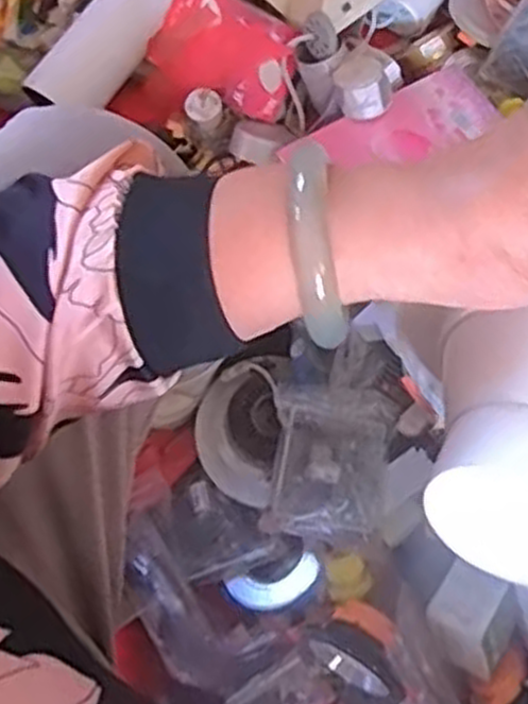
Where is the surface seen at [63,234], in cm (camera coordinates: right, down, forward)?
(-7.1, -4.3, 29.8)

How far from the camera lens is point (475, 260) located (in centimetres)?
26.4

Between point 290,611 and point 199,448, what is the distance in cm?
15.8

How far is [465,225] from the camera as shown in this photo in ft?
0.860

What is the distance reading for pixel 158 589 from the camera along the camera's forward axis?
0.773 m

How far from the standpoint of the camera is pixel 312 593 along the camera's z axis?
2.511ft

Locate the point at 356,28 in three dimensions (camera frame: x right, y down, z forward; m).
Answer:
(0.096, -0.336, 0.806)

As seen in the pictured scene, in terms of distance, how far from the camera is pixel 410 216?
0.272 meters

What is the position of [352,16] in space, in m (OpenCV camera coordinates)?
(0.088, -0.334, 0.771)

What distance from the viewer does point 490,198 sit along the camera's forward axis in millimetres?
261

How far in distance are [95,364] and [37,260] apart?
43 millimetres

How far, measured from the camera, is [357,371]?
30.00 inches

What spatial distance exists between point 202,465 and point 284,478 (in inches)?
4.27

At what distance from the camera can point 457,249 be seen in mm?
265

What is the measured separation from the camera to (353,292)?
0.953 ft

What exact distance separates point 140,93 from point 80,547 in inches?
21.93
